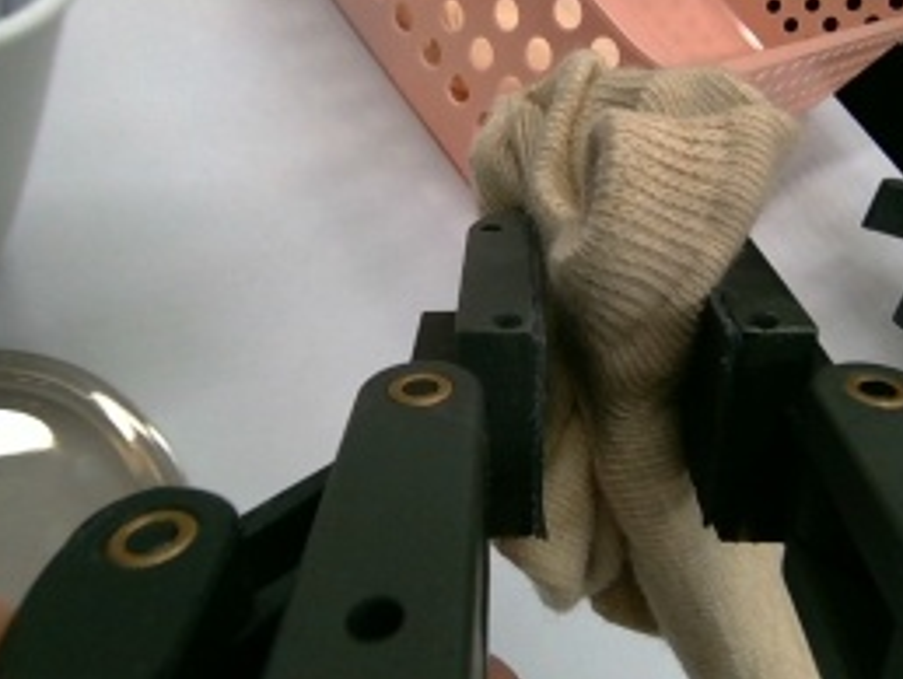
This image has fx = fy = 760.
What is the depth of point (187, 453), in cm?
15.5
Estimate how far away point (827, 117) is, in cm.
44.4
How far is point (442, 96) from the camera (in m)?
0.238
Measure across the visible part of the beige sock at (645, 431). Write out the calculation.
Physical size ≈ 8.1 cm
Edge pixels: (629, 69), (654, 635)
Apparent size = √((654 − 629)² + (635 − 69)²) = 567 px
